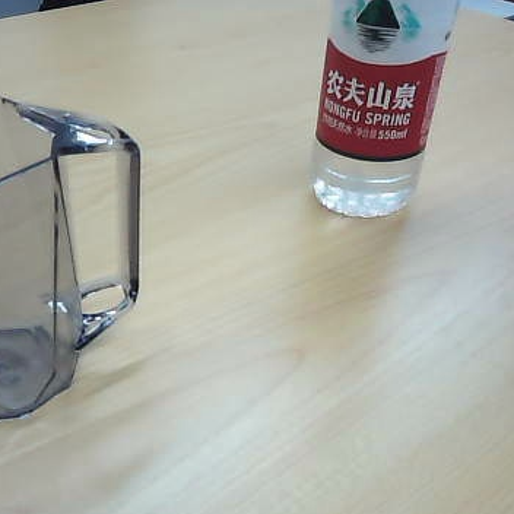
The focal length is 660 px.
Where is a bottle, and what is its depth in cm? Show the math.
Location: (386, 43)
Endpoints: (322, 95), (432, 111)
Span in the image = sqrt((432 - 322)^2 + (111 - 95)^2) = 111 px
Actual span ≈ 5.9 cm
Depth = focal length * actual span / span in the image = 660 * 5.9 / 111 = 35.1 cm
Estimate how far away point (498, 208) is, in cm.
40.2
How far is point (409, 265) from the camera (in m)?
0.354
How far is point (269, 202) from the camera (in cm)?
40.5
